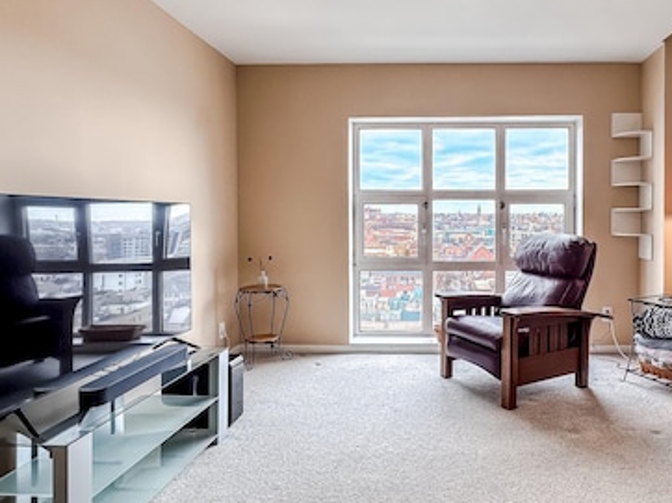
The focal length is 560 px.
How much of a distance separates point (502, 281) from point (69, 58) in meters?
3.28

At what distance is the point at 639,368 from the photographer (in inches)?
139

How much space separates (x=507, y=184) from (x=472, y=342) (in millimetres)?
1574

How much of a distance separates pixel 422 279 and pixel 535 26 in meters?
2.15

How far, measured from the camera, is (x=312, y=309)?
4.56 meters

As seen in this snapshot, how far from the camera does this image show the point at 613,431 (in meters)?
2.66

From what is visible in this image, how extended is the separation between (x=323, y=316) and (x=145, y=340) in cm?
206

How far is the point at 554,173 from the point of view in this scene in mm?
4312

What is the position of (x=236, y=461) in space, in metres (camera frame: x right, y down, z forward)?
(-0.42, 0.94, 2.66)

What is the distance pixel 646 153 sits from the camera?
3.82 meters

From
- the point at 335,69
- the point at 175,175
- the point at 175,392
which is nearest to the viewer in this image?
the point at 175,392

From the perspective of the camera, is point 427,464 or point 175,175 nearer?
point 427,464

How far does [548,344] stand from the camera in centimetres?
324

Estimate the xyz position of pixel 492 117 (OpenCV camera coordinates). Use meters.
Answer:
(1.24, -1.06, 4.20)

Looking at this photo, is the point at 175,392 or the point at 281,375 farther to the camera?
the point at 281,375

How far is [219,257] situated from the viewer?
169 inches

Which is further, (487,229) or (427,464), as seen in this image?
(487,229)

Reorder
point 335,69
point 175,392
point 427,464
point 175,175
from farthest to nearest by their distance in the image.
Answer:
1. point 335,69
2. point 175,175
3. point 175,392
4. point 427,464

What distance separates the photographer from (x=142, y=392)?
3.09 m

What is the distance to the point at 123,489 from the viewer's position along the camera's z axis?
7.74 feet

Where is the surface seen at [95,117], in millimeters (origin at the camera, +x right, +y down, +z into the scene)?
(-1096, -633, 2809)

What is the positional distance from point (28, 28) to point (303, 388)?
238 centimetres

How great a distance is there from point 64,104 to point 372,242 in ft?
8.45
